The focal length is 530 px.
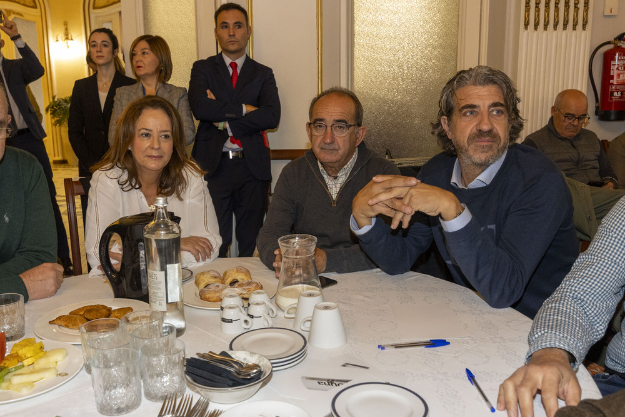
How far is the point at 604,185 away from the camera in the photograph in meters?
4.28

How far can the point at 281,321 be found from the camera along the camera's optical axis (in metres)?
1.39

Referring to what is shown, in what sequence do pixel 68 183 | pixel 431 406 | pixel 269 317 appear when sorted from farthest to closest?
pixel 68 183
pixel 269 317
pixel 431 406

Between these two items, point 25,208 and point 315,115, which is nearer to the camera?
point 25,208

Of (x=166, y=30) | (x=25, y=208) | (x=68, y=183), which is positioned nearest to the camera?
(x=25, y=208)

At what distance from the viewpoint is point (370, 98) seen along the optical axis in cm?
466

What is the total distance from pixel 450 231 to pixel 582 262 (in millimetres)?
339

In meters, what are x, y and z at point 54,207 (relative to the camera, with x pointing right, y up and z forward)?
(-1.84, 0.00, 3.71)

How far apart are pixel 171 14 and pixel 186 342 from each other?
3682 millimetres

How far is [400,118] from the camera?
4.77m

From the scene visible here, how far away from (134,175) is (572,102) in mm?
3684

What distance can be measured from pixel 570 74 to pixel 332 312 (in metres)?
4.51

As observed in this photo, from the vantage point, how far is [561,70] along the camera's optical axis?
4806 millimetres

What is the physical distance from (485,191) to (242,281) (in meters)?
0.87

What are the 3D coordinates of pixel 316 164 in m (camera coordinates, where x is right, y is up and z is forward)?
(0.02, 0.20, 2.47)

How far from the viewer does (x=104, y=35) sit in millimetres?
3789

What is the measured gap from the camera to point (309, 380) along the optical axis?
1063mm

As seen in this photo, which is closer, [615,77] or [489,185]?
[489,185]

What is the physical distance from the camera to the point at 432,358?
117cm

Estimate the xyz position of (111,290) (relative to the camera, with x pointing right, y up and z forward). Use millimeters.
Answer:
(-624, -254, 1621)

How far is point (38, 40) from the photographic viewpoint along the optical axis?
10811 mm

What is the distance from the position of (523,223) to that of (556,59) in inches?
147

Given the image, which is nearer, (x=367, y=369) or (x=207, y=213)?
(x=367, y=369)
